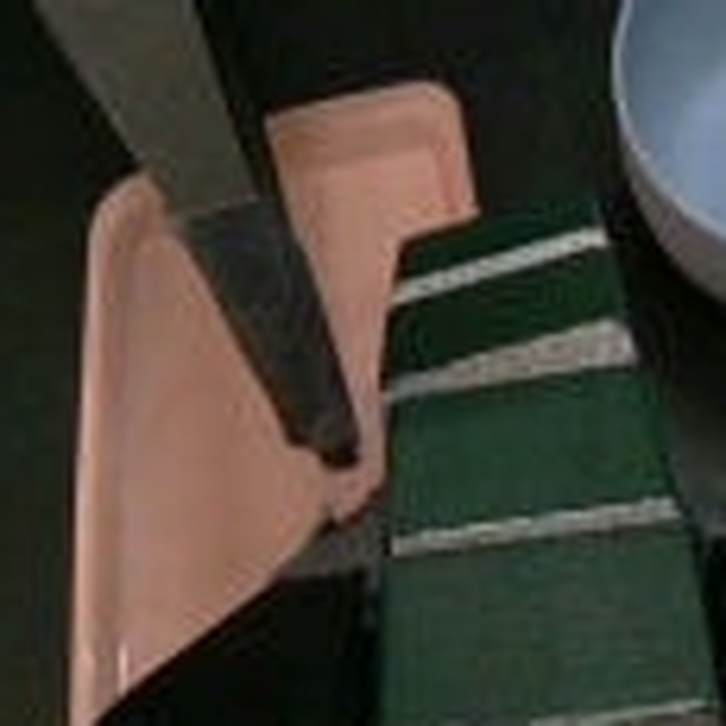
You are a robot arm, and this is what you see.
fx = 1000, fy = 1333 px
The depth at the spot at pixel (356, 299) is 367 millimetres.
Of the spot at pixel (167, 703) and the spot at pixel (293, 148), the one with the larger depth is the spot at pixel (293, 148).
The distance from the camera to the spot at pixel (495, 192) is 378 millimetres.
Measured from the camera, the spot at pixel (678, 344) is 332 millimetres away.
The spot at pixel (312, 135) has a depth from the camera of 398 millimetres.
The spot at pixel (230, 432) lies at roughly 361 millimetres from the camera.
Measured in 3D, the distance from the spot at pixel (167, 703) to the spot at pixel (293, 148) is 322 millimetres.
